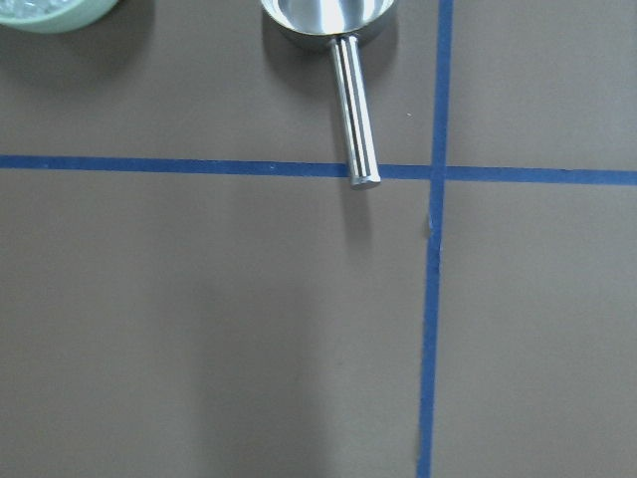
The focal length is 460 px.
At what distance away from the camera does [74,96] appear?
1.115 ft

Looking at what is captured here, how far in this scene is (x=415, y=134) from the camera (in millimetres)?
326

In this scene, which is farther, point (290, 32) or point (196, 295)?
point (196, 295)

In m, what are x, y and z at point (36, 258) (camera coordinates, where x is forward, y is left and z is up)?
(0.340, 0.210, -0.015)

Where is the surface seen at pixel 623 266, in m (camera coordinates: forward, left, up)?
(0.318, -0.210, -0.020)

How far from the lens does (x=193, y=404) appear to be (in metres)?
0.333

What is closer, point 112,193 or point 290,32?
point 290,32

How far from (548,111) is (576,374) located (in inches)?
7.27

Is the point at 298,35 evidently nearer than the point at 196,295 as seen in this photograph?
Yes

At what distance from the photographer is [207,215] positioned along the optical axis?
0.334 m

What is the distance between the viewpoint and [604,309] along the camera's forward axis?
31.8 centimetres

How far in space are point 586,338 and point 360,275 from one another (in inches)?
6.37

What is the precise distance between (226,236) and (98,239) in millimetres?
95

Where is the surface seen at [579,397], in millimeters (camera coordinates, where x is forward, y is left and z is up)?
(318, -180, -111)

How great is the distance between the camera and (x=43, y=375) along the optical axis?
0.339 meters

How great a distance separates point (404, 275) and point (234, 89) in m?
0.181

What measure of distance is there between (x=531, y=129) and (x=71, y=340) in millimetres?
364

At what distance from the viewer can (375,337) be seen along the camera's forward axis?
1.071 ft

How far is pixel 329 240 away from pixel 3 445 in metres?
0.287

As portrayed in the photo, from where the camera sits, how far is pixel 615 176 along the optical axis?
1.044ft

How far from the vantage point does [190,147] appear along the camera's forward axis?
33.5cm
